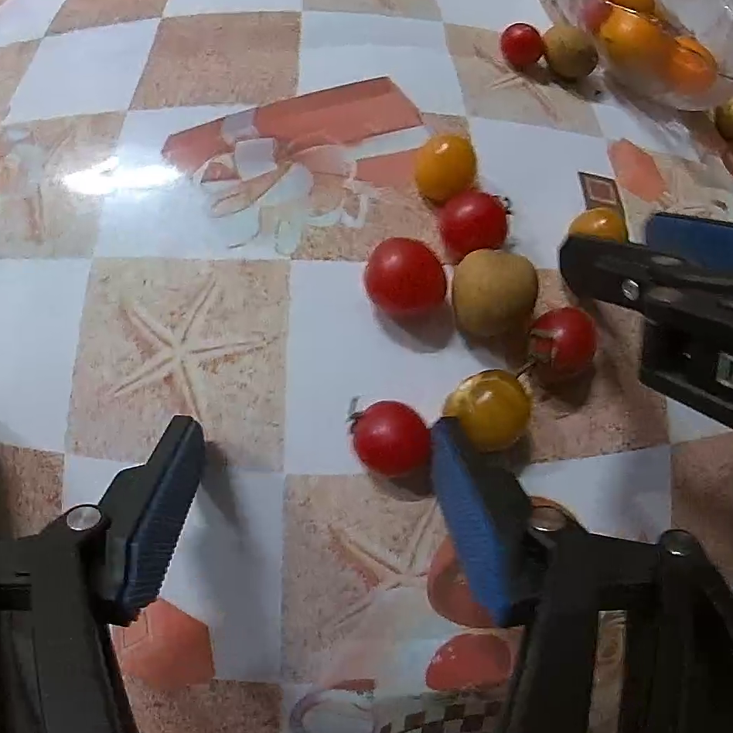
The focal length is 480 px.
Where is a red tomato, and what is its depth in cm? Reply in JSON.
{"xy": [392, 437], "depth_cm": 11.5}
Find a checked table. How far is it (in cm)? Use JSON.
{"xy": [185, 315], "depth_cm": 13.9}
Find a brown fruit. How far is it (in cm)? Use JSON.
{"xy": [495, 290], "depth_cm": 12.3}
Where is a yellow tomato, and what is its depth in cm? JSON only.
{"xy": [491, 410], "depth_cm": 11.5}
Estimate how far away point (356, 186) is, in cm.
15.5
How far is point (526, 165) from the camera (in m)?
0.161
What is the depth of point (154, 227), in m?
0.148
